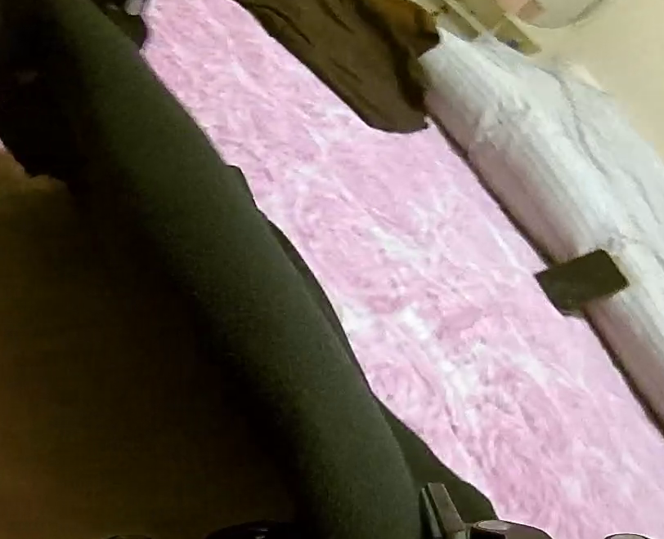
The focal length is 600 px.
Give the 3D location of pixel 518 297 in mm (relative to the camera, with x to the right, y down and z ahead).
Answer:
(219, 30, 706)

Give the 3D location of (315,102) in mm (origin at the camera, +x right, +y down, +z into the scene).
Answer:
(-20, -189, 677)

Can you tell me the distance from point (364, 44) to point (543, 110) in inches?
13.94

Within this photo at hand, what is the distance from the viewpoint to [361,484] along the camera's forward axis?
0.096m

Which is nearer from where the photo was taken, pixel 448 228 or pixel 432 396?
pixel 432 396

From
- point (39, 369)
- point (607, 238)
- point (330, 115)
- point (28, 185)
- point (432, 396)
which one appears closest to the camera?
point (39, 369)

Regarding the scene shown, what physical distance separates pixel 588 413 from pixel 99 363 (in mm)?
562

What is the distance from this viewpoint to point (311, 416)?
10.0cm

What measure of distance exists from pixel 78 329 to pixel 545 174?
875mm

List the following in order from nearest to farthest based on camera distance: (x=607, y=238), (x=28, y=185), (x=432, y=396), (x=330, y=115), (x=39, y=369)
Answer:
(x=39, y=369) → (x=28, y=185) → (x=432, y=396) → (x=330, y=115) → (x=607, y=238)

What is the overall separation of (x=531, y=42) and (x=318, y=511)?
2433mm

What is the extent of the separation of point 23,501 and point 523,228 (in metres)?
0.923

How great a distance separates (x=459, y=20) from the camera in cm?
228.3

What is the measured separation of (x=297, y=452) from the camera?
0.098m

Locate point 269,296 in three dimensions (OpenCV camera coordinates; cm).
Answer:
(-1.1, 0.5, 10.9)

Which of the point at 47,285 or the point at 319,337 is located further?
the point at 47,285

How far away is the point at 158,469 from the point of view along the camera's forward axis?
0.222 metres

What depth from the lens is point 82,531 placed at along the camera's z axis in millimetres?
186

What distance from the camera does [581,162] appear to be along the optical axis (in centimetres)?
101.3

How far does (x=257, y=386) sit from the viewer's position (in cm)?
10.3

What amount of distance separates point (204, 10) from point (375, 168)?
27.2cm

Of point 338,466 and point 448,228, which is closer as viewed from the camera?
point 338,466

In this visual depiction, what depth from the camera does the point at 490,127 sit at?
1015 millimetres
